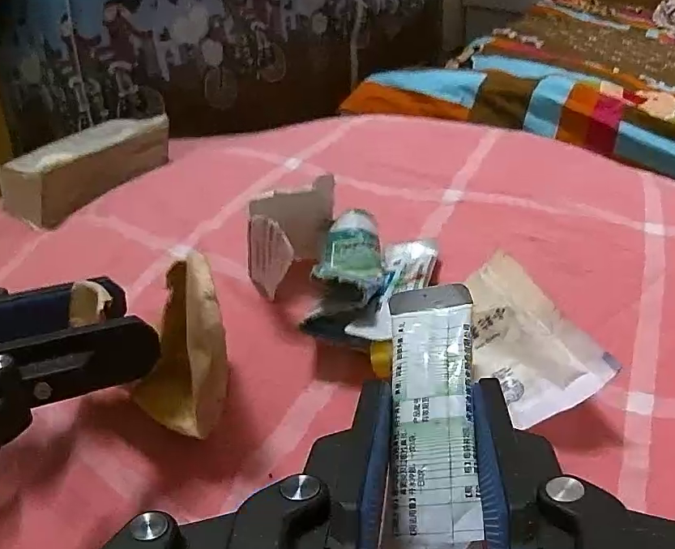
Operator: Between point column 203, row 183 and point column 386, row 36, which is further from where the shot was taken? Use a full sentence.
Robot: Between point column 386, row 36 and point column 203, row 183, the greater distance from the camera belongs to point column 386, row 36.
Operator: Between point column 294, row 370 and point column 498, row 421, which is further from where the shot was taken? Use a full sentence.
Robot: Between point column 498, row 421 and point column 294, row 370, the greater distance from the camera belongs to point column 294, row 370.
Operator: Between point column 341, row 181 and point column 323, row 412, which is further from where the shot was taken? Use a full sentence.
Robot: Between point column 323, row 412 and point column 341, row 181, the greater distance from the camera belongs to point column 341, row 181.
Operator: depth of point column 280, row 449
Use a full sentence.
Robot: Relative to the camera, point column 280, row 449 sits at a depth of 14.0cm.
